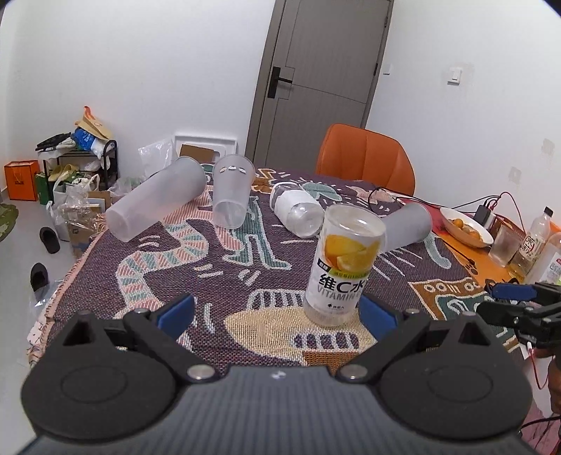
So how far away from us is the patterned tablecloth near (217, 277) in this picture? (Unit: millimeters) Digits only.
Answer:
323
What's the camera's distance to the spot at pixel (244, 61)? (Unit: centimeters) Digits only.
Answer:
150.9
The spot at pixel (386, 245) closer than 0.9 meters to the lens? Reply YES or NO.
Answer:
YES
